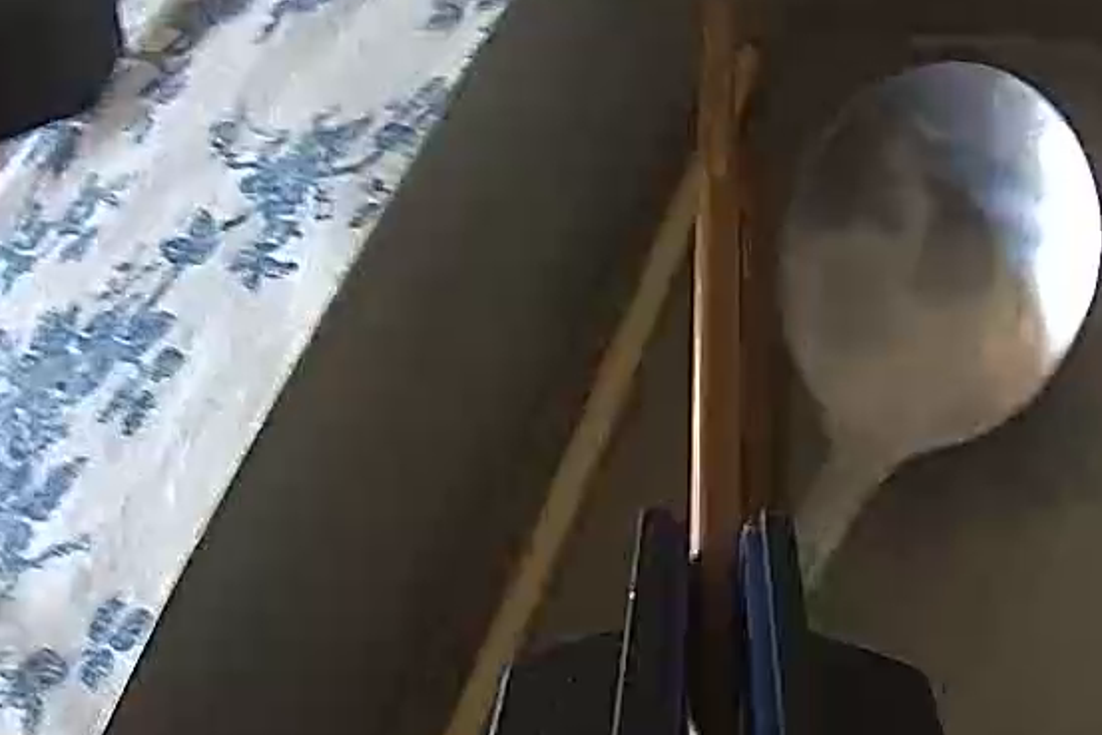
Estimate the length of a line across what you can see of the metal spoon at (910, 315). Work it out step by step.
True size ~ 4.2 cm
Endpoints: (781, 325), (1093, 302)
Apparent size = sqrt((1093 - 781)**2 + (325 - 302)**2) = 313 px
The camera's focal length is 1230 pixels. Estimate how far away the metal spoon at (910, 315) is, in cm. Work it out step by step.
Depth = focal length * true size / apparent size = 1230 * 4.2 / 313 = 16.5 cm
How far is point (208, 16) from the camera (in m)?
0.315
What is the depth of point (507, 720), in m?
0.091
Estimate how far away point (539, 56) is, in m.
0.183
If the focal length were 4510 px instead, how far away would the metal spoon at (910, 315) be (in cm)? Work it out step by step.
Depth = focal length * true size / apparent size = 4510 * 4.2 / 313 = 60.5 cm
